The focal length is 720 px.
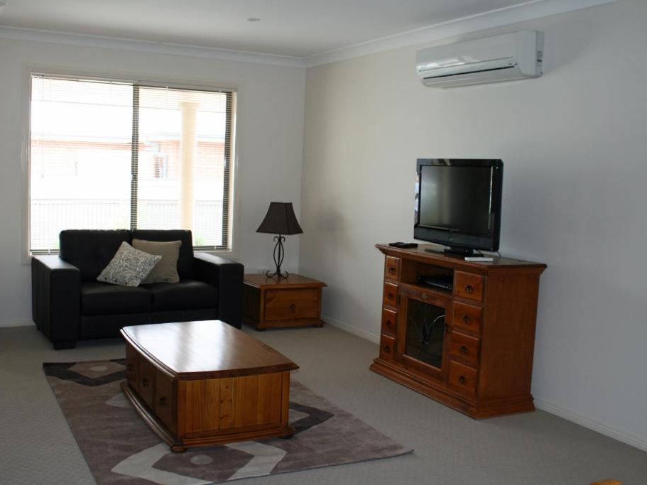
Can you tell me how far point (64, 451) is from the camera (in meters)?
3.57

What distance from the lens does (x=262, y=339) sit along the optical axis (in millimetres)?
6008

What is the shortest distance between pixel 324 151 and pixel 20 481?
14.4ft

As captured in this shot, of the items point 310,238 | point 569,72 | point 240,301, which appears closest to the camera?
point 569,72

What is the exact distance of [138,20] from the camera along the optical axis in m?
5.56

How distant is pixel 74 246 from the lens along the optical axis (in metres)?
6.06

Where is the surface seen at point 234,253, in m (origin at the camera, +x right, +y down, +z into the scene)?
(-0.89, 0.11, 7.15)

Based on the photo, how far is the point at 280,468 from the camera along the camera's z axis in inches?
135

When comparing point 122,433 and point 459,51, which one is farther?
point 459,51

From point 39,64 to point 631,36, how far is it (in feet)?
15.3

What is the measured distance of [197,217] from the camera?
7.01 metres

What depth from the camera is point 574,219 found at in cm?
425

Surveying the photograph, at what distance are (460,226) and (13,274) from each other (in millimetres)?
3871

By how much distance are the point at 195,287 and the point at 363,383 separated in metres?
1.75

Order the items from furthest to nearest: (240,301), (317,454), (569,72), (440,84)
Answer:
(240,301)
(440,84)
(569,72)
(317,454)

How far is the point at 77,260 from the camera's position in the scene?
605 cm

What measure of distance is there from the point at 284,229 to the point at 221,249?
3.01 ft

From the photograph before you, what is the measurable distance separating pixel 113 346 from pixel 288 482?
2.78 m

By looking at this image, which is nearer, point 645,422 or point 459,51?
point 645,422

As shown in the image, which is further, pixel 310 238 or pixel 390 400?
pixel 310 238

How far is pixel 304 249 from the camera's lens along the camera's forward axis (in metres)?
7.30

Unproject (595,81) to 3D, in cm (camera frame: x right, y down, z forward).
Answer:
(156, -92, 411)

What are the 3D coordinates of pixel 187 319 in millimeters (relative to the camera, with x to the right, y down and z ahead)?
(-1109, 624, 5876)
